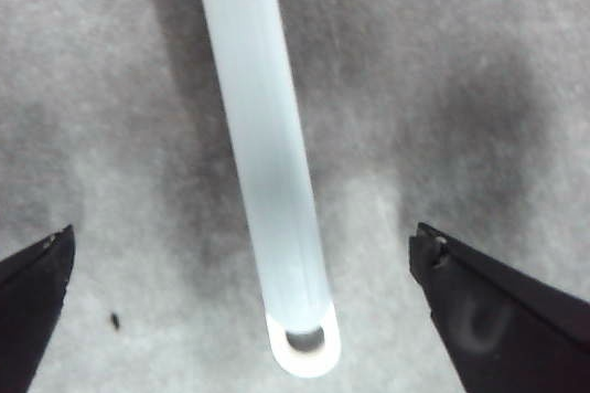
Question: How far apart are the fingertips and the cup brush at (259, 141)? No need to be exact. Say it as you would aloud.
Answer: one inch

